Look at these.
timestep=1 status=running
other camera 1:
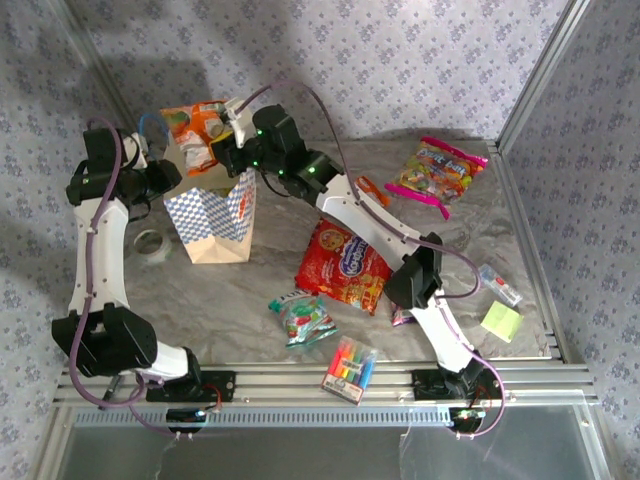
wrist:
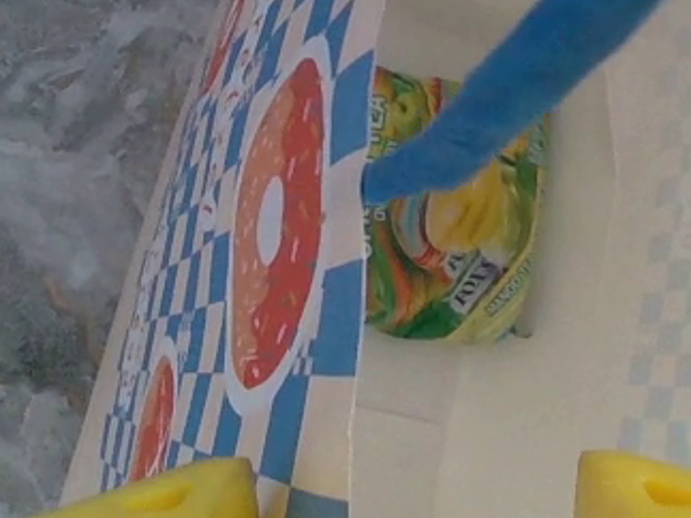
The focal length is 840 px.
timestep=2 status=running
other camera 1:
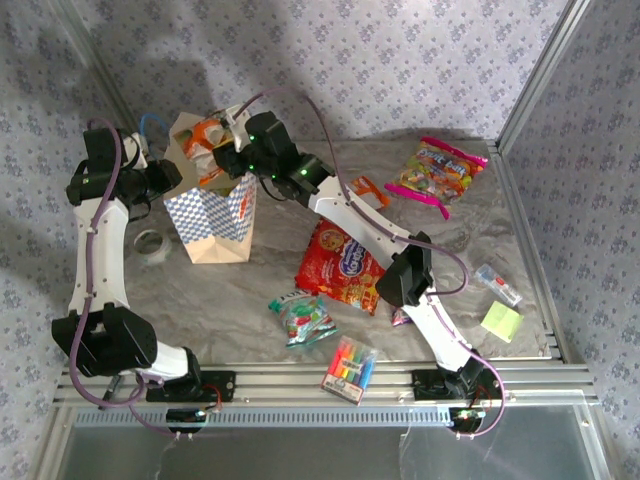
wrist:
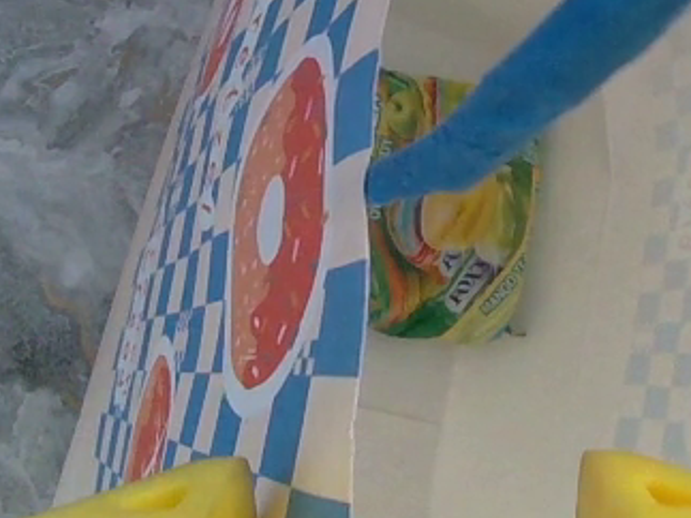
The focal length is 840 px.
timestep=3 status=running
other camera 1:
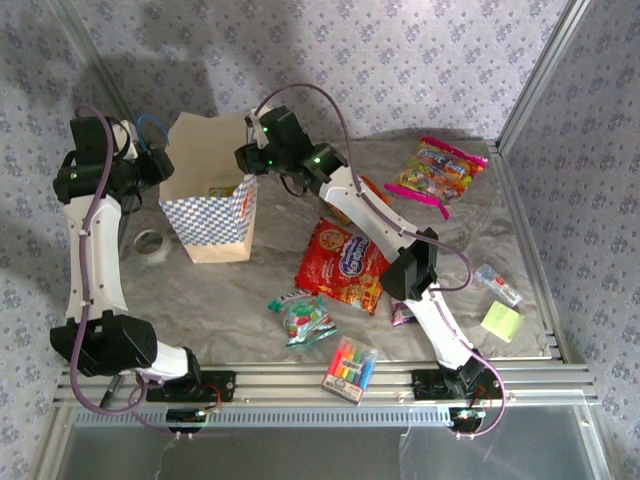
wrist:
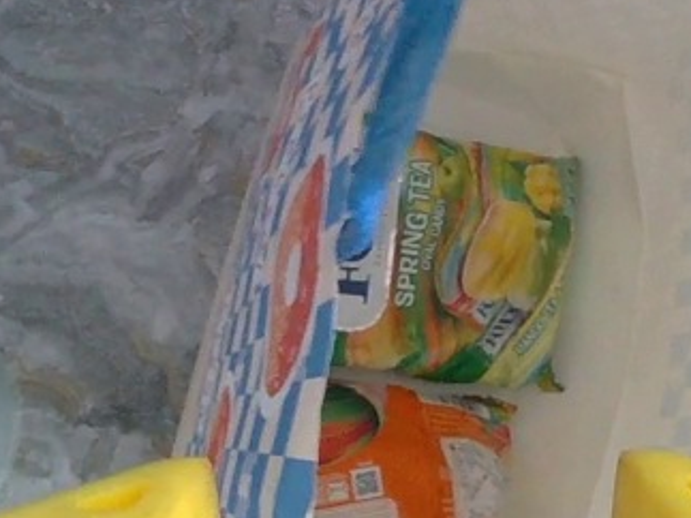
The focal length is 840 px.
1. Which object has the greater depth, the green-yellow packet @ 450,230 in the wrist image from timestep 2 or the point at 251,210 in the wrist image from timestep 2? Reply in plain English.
The green-yellow packet @ 450,230 in the wrist image from timestep 2, I'd say.
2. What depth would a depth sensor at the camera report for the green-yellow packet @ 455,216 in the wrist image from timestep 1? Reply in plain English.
14.4 in, roughly.
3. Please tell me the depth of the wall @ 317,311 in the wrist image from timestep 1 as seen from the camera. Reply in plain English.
Roughly 3.8 in.
